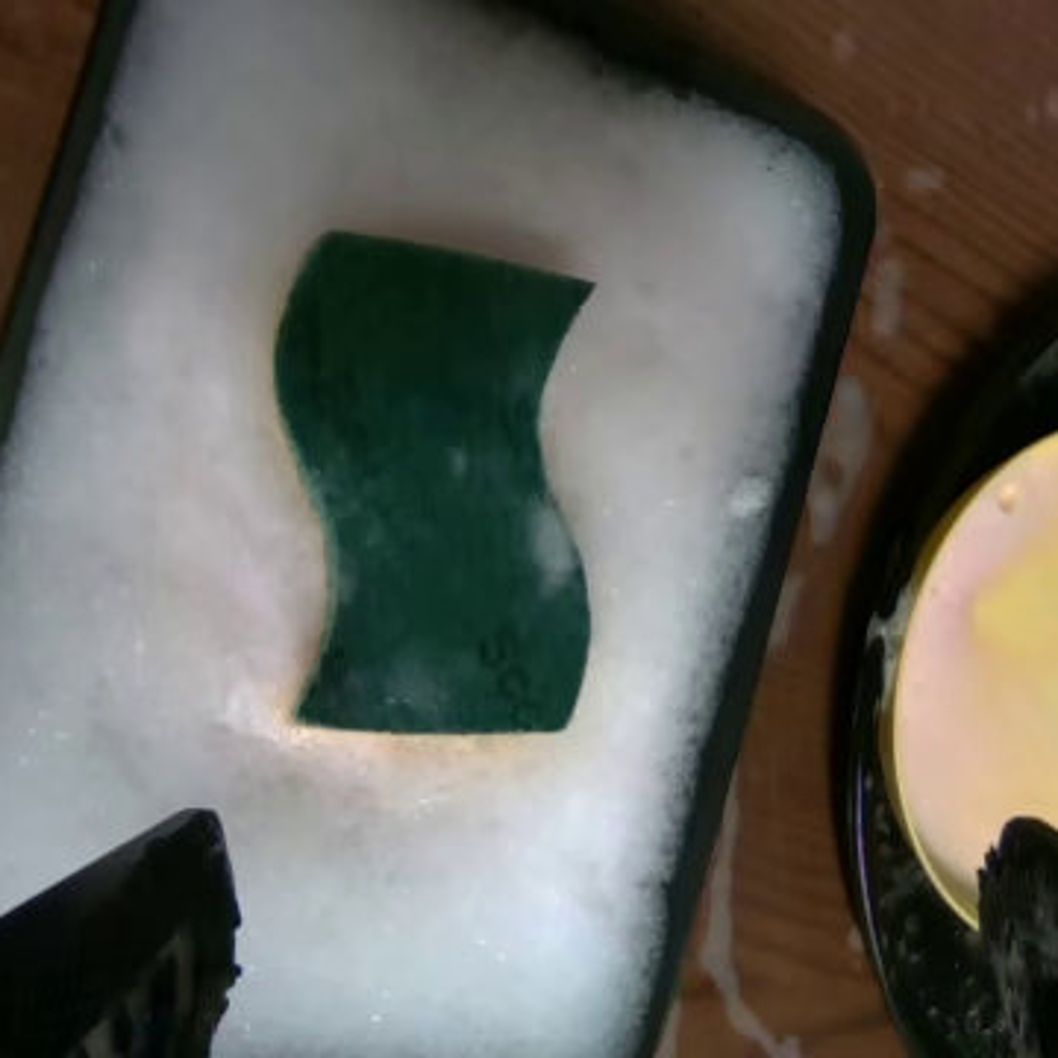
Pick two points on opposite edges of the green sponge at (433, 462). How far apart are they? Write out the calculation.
Actual size ≈ 11.2 cm
Endpoints: (433, 251), (433, 733)
Apparent size = 733 − 251 = 482 px
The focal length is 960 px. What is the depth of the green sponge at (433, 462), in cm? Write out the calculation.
Depth = focal length × actual size / apparent size = 960 × 11.2 / 482 = 22.3 cm
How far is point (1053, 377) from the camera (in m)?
0.333
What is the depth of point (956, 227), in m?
0.321
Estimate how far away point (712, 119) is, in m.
0.250
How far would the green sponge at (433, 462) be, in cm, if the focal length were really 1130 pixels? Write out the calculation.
Depth = focal length × actual size / apparent size = 1130 × 11.2 / 482 = 26.3 cm
